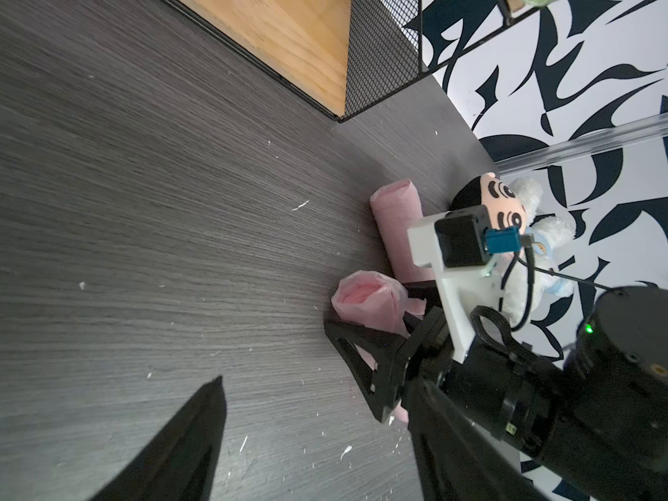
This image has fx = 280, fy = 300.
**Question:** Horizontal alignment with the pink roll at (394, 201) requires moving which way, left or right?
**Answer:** right

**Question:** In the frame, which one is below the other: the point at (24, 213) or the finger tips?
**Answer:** the finger tips

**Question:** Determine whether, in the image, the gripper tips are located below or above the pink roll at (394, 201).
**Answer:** below

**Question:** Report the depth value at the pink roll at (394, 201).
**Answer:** about 11.5 inches

